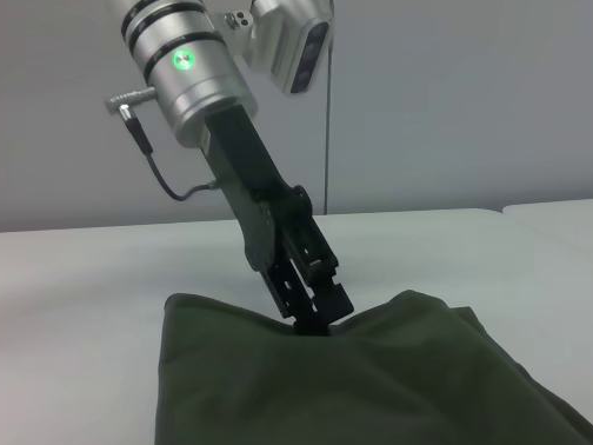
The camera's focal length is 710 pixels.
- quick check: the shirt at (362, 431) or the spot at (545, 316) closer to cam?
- The shirt at (362, 431).
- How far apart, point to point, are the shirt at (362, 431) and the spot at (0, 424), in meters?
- The distance is about 0.197m.
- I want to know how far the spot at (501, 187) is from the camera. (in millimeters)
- Around 889mm.
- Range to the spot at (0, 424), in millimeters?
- 396mm.
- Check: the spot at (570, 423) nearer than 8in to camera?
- no
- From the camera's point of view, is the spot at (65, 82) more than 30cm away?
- yes
